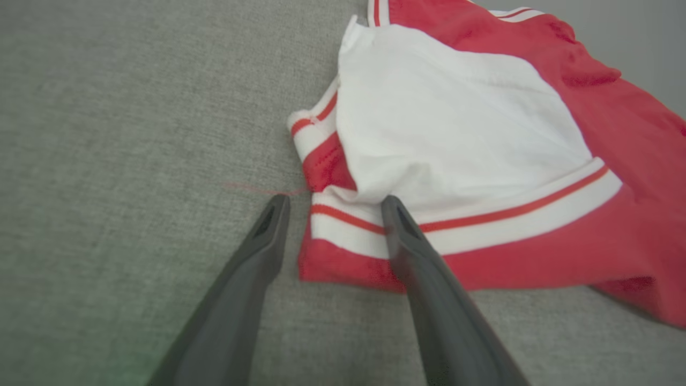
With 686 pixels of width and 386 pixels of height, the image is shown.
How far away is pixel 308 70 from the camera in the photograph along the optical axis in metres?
0.134

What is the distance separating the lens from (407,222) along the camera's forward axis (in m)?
0.090

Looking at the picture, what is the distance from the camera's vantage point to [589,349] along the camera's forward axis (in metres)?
0.106

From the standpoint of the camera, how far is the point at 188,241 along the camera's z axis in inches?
3.33

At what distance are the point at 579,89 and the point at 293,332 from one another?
251mm

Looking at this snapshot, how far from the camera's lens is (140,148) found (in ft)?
0.307

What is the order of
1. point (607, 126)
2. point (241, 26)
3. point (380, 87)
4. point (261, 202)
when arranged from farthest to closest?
1. point (607, 126)
2. point (241, 26)
3. point (380, 87)
4. point (261, 202)

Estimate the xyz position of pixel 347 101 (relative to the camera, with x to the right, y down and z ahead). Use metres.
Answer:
(0.003, -0.037, 0.113)

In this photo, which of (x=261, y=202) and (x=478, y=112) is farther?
(x=478, y=112)

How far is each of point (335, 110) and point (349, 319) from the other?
82 mm

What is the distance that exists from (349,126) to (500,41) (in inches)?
7.06

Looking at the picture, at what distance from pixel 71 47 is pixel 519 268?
209 mm

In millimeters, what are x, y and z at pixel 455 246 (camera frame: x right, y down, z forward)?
(44, 23, 101)

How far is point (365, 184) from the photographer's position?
95 millimetres

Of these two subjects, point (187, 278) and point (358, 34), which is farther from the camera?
point (358, 34)

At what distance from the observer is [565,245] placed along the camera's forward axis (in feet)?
0.358

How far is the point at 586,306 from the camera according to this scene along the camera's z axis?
0.374ft

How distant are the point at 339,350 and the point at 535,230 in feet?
0.308

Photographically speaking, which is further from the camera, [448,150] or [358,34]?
[358,34]

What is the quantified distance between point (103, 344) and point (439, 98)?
0.491 ft

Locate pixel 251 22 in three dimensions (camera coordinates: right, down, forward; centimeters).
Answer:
(-4.9, -9.0, 14.1)

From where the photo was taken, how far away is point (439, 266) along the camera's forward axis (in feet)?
0.239

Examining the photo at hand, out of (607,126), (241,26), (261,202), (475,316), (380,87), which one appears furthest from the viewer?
(607,126)
